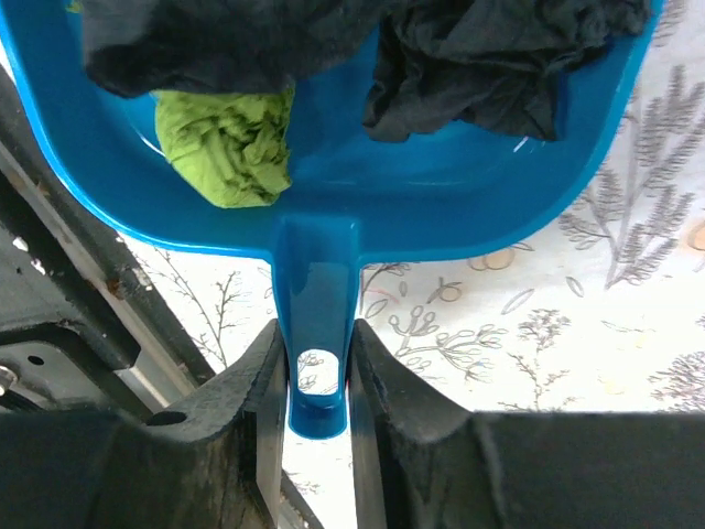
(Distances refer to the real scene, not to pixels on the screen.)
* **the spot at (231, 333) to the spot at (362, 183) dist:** 9 cm.
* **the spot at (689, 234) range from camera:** 15 cm.
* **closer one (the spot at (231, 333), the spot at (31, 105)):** The spot at (31, 105).
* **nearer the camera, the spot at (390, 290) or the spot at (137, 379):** The spot at (390, 290).
